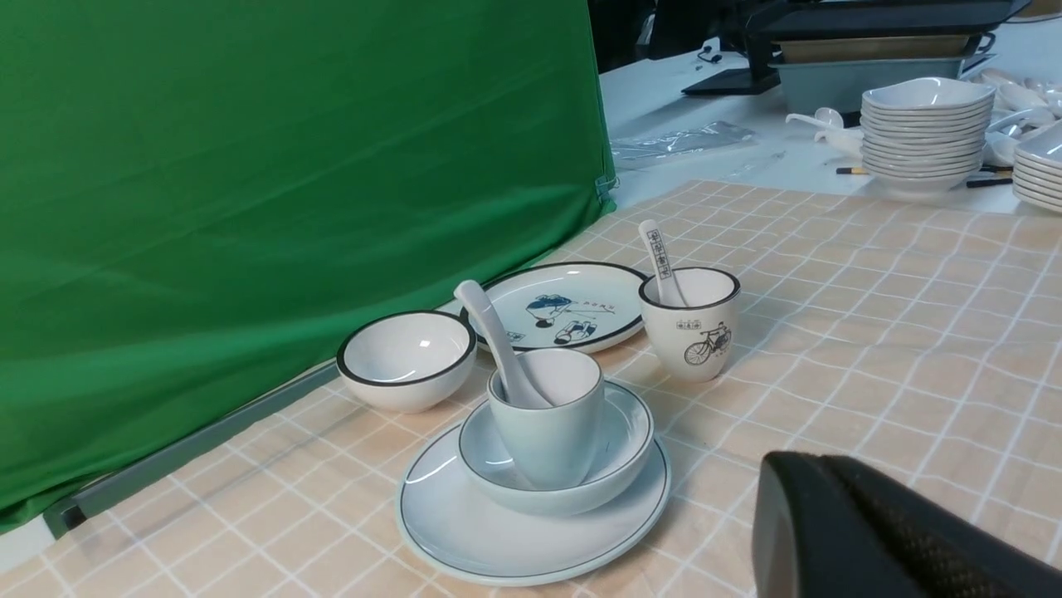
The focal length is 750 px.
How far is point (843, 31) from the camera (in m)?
1.218
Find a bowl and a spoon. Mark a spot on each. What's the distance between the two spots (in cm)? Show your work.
Bowl: pixel (407, 355), depth ≈ 63.9 cm
Spoon: pixel (525, 397), depth ≈ 47.9 cm
Offset across the image ≈ 10.4 cm
Depth offset = 63.9 - 47.9 = 16.0 cm
Distance = sqrt(offset across the image^2 + depth offset^2) = sqrt(10.4^2 + 16.0^2) = 19.1 cm
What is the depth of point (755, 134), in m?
1.217
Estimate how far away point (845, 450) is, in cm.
50.1
